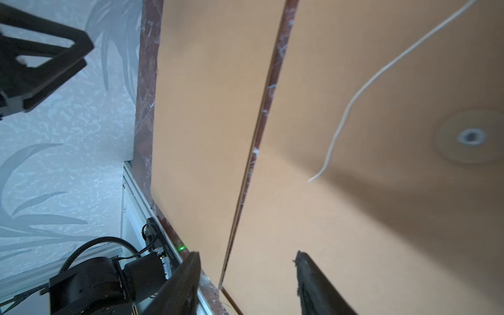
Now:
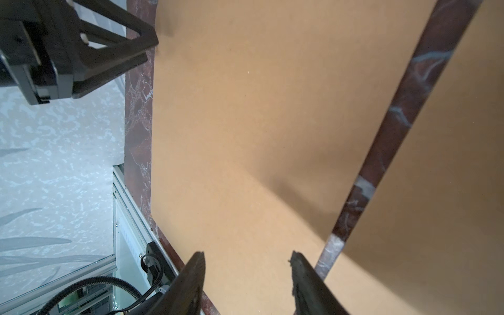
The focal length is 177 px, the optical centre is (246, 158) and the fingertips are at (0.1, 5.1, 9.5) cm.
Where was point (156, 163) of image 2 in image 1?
[156, 154]
